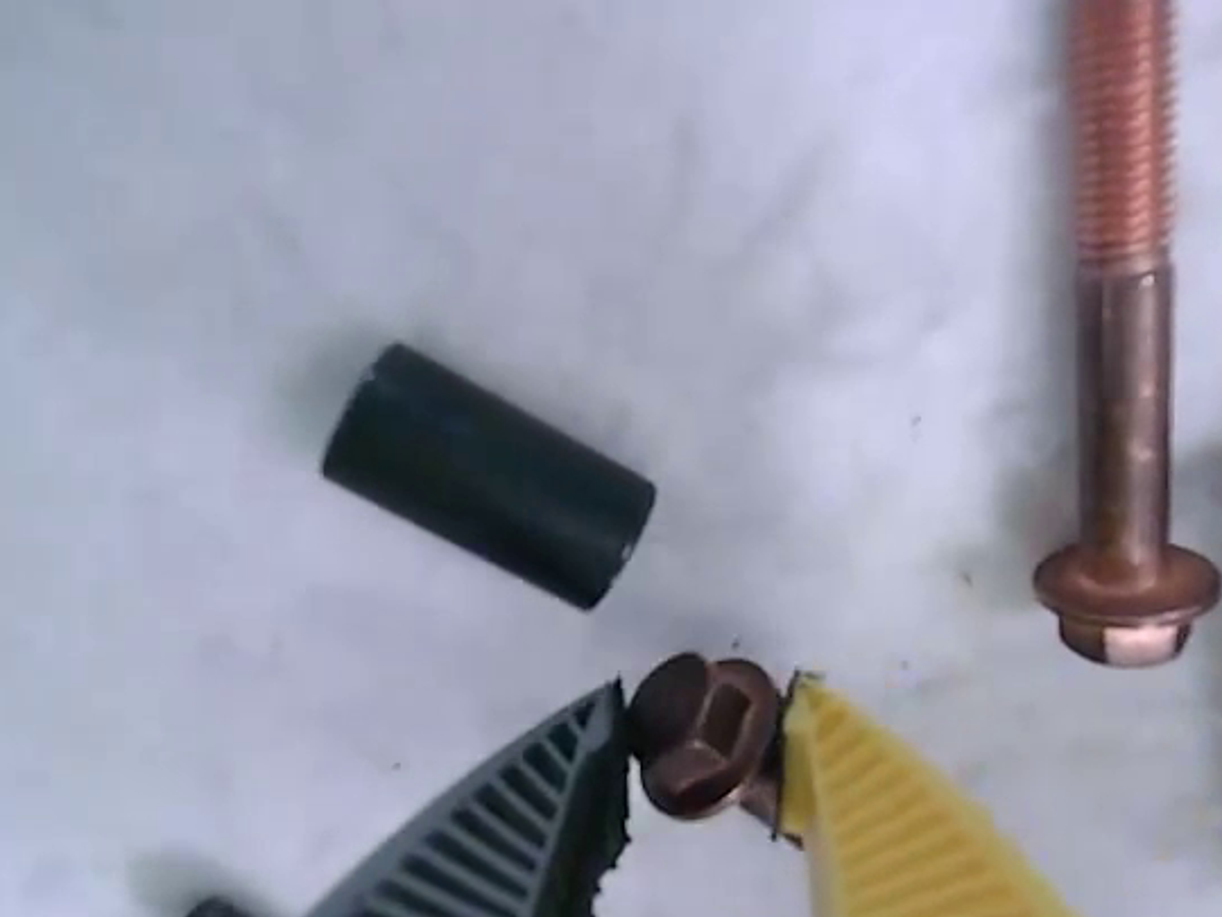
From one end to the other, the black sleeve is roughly 3.5 cm.
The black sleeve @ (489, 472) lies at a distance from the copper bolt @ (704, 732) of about 3.9 cm.
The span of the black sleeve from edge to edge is 1.8 cm.
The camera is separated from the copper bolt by 11.8 cm.
